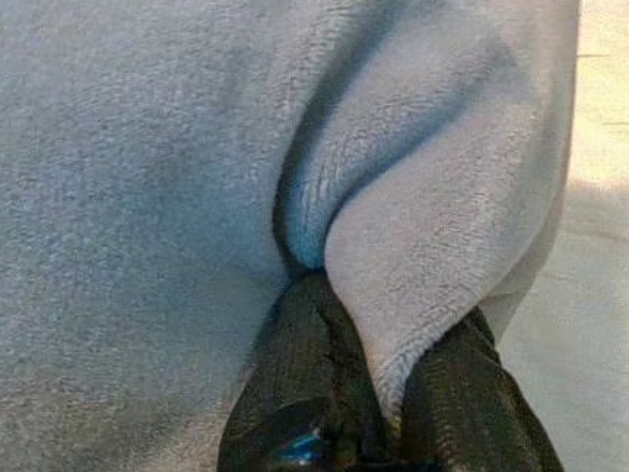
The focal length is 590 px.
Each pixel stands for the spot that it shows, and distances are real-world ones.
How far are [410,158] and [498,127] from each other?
1.4cm

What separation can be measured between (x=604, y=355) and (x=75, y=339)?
288 mm

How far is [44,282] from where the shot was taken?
69 mm

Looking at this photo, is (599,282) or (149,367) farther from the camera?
(599,282)

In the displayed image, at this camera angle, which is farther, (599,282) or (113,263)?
(599,282)

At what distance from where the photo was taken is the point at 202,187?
7.6cm

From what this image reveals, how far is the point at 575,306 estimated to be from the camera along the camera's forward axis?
32.0cm

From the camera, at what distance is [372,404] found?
65 millimetres

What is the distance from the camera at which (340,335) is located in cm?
7.0

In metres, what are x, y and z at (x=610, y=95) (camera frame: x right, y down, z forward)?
(0.226, -0.107, 0.450)

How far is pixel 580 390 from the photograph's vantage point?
0.285 meters

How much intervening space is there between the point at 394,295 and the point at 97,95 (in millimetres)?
44

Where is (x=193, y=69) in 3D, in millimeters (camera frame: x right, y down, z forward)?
(-15, -21, 75)

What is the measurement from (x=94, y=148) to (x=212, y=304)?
0.025m

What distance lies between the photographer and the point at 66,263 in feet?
0.228

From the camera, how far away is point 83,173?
2.80 inches

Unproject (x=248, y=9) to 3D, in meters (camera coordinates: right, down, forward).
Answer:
(-0.009, -0.030, 0.079)

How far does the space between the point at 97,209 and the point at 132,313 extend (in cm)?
1.4

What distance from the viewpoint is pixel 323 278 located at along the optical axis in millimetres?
83
